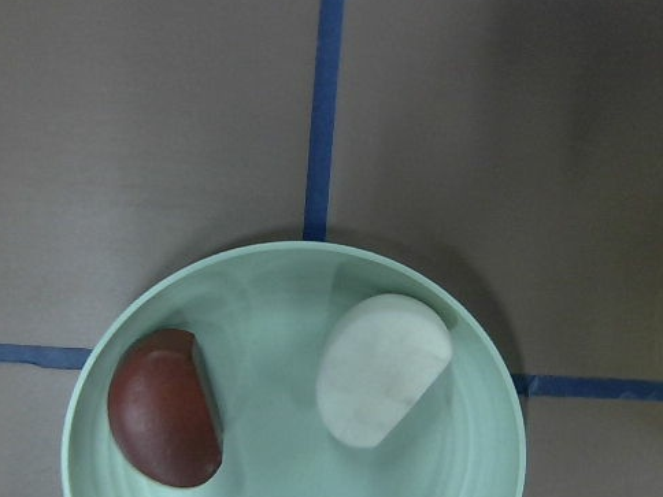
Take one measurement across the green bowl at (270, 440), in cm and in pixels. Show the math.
Physical size ~ 19.6 cm
Endpoints: (63, 440), (523, 440)
Size in pixels = 523 - 63 = 460 px
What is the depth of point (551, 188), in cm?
27.8
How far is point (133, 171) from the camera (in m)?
0.27
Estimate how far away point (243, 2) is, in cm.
25.9
